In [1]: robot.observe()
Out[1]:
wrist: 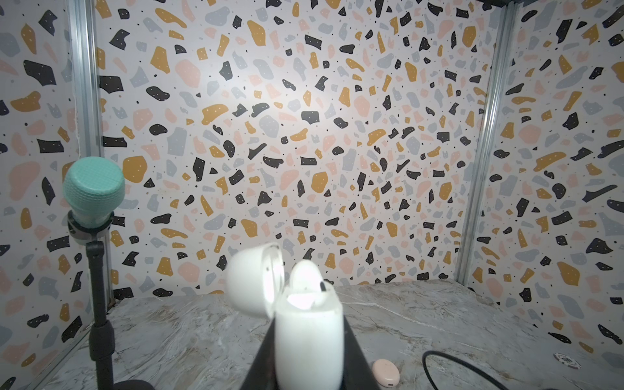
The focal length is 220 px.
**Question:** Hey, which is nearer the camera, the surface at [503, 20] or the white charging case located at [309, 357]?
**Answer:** white charging case located at [309, 357]

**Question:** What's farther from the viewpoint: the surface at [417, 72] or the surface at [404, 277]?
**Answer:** surface at [404, 277]

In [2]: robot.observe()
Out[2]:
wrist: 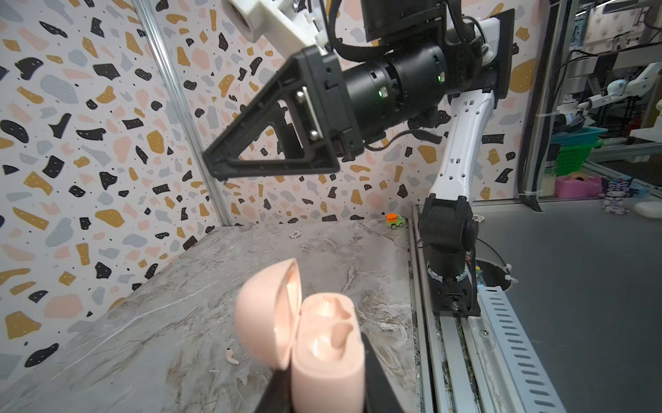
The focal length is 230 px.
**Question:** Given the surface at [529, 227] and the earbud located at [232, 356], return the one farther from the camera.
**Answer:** surface at [529, 227]

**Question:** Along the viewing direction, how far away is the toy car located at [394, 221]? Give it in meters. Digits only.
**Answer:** 0.651

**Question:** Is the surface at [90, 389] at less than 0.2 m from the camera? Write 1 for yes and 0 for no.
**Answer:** 0

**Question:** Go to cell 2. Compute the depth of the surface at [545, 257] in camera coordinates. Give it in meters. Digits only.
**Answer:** 0.451

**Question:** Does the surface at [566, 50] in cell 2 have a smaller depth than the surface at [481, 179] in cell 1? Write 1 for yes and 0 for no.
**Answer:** 1

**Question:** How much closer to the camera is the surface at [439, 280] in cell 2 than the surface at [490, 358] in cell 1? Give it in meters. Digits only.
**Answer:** 0.066

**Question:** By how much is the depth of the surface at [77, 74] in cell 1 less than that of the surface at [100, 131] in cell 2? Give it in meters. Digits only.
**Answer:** 0.112

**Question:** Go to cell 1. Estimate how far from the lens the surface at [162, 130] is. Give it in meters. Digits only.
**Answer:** 0.564

